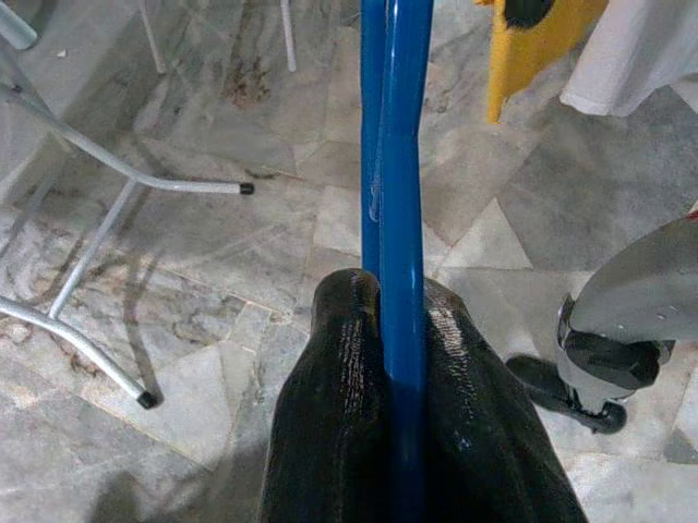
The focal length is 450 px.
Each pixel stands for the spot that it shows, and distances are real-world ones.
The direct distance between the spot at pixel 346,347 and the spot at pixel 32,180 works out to 55 in.
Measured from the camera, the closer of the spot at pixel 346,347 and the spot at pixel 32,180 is the spot at pixel 346,347.
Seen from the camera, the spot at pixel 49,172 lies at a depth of 45 in.
